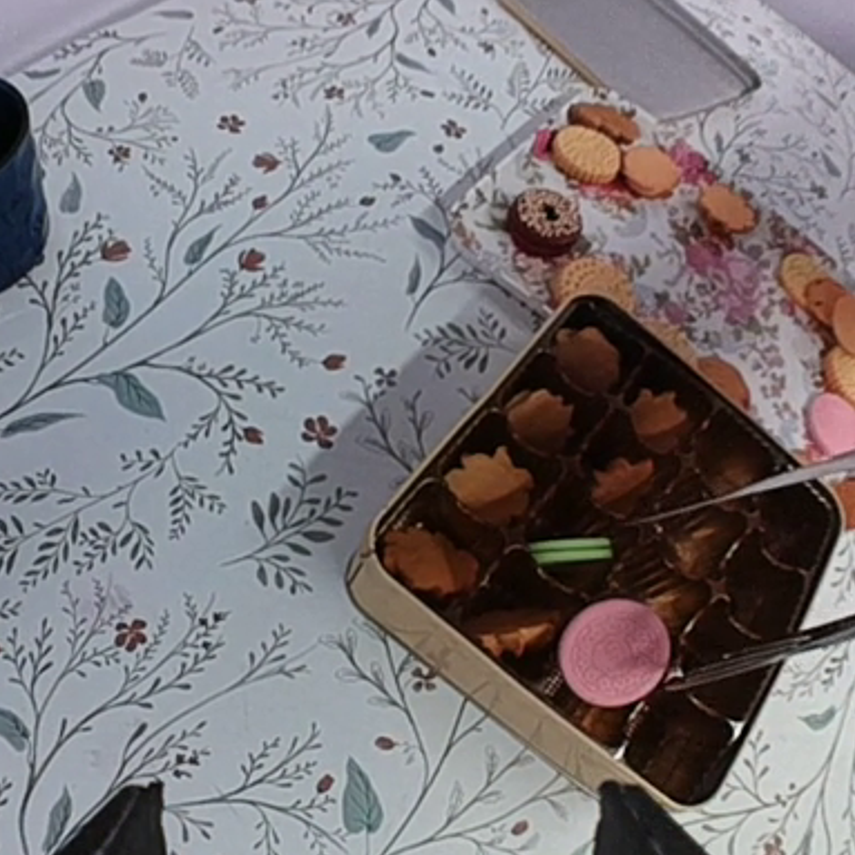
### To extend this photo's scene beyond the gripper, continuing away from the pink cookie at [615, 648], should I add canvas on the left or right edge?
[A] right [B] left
[B] left

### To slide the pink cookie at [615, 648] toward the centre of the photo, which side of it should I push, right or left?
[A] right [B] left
[A] right

